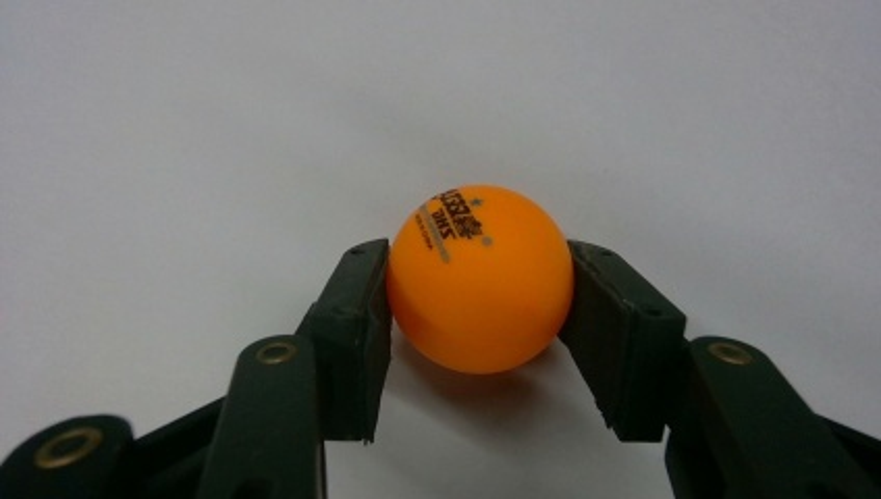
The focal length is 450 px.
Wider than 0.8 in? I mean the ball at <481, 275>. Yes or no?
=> Yes.
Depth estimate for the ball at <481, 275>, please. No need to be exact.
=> 3 in, roughly.
